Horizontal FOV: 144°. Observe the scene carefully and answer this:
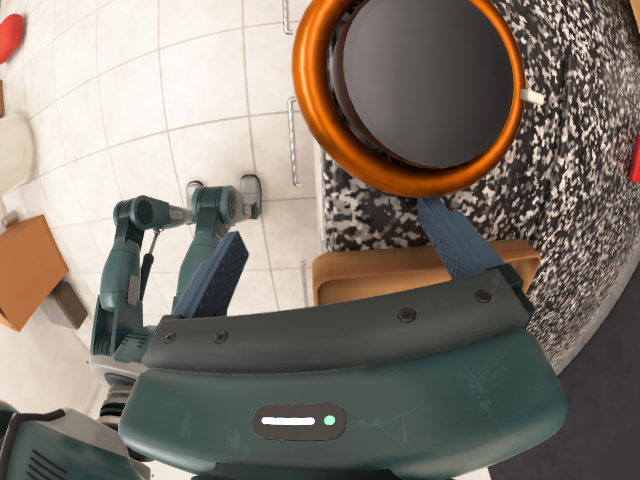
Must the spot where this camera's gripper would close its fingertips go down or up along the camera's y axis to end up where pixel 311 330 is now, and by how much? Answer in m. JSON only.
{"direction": "down", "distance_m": 0.031}

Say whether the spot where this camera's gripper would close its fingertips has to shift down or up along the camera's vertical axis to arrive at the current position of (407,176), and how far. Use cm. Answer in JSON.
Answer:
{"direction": "up", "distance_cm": 2.2}

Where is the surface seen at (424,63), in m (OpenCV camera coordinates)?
(0.043, -0.072, 0.081)

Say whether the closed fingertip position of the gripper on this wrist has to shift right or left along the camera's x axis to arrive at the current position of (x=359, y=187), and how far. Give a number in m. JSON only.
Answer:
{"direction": "right", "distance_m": 0.018}

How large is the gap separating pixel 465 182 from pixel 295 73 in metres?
0.098

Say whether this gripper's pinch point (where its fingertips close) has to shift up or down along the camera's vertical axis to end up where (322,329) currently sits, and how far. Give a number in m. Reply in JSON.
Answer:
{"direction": "down", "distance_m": 0.031}

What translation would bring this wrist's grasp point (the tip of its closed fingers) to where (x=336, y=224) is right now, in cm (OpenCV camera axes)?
(0.6, -0.1, 0.3)

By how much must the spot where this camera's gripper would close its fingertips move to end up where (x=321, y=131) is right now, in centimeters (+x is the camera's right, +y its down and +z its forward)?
(-0.4, -3.8, -5.0)

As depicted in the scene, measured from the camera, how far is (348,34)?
0.247 ft

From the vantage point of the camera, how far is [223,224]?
0.620m

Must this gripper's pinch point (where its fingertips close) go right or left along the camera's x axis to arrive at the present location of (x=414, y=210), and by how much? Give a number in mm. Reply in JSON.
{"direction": "right", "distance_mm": 55}

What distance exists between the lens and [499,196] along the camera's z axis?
14.8 centimetres

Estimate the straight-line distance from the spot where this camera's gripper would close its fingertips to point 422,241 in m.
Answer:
0.067

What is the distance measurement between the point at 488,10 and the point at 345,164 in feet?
0.373

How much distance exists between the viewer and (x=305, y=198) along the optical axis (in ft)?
3.639

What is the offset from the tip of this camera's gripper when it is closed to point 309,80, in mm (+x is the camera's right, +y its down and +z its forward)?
(-9, -56, -62)

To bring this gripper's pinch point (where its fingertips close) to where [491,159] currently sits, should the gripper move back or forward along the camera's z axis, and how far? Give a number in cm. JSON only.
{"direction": "back", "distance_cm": 4.3}

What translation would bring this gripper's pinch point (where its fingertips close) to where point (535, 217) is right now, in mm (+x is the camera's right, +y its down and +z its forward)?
(176, -10, 6)

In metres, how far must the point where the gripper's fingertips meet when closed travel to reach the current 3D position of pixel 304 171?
0.938

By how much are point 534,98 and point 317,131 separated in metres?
0.115
